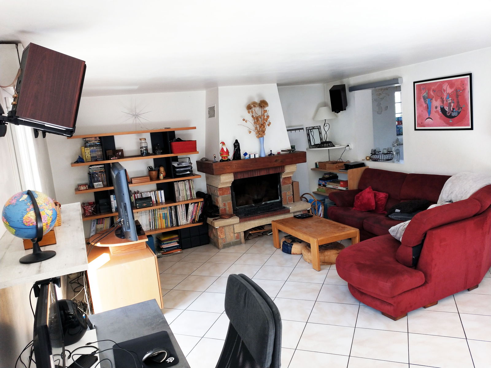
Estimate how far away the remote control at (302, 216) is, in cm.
496.4
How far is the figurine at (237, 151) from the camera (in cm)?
481.6
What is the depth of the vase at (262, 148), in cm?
522.3
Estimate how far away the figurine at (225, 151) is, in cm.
471.8
